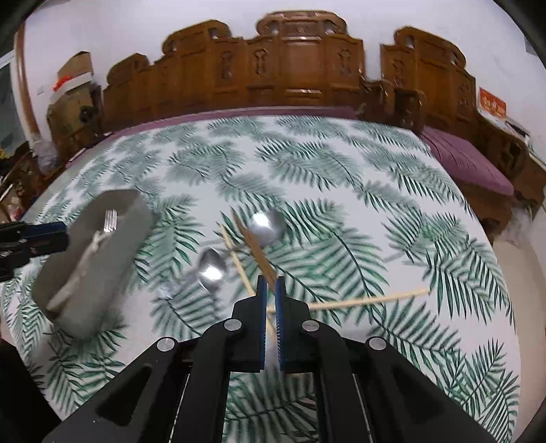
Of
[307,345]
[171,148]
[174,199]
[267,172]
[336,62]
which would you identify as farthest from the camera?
[336,62]

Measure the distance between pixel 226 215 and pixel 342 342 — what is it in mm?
236

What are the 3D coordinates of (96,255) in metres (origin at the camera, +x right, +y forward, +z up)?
(-0.187, 0.169, -0.034)

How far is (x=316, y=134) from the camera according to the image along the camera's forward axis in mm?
474

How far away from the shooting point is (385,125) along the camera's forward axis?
0.546m

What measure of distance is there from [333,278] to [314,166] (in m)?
0.222

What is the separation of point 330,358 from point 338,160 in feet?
1.200

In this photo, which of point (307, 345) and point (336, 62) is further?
point (336, 62)

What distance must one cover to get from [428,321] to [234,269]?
20.7 cm

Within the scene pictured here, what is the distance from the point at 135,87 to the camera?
1.198 meters

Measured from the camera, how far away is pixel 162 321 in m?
0.172

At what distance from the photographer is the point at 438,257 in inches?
7.99

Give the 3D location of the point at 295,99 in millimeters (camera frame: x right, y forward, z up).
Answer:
(131, 1089, 701)

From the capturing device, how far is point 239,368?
0.063 m

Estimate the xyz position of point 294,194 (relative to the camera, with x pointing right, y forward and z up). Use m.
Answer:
(0.030, 0.302, 0.038)

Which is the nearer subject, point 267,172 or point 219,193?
point 219,193

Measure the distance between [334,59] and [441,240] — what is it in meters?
1.180

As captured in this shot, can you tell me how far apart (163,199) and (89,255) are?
157mm

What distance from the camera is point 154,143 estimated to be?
0.554 m

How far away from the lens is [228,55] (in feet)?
3.334

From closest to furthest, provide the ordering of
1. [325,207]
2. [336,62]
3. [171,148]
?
[325,207] → [171,148] → [336,62]

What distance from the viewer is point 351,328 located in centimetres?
16.2

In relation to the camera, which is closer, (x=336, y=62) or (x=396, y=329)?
(x=396, y=329)
